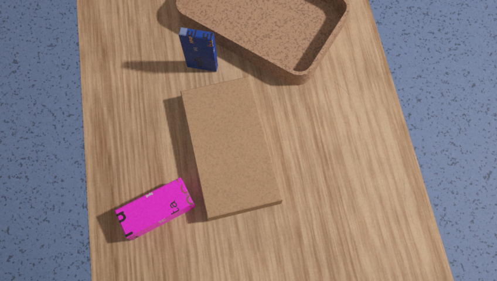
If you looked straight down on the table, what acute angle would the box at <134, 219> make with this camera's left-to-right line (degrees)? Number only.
28

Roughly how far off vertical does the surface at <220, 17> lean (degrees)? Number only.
90

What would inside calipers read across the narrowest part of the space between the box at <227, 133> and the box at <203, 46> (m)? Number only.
0.021

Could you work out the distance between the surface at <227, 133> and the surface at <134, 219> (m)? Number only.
0.109

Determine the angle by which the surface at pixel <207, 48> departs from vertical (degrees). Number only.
0

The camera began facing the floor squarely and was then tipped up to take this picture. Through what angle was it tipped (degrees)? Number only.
19

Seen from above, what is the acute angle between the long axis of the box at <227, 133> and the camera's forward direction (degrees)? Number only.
14

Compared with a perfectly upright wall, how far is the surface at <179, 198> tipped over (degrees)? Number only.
90

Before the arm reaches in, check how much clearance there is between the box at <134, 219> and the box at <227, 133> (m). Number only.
0.009

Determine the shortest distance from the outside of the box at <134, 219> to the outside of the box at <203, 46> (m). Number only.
0.115

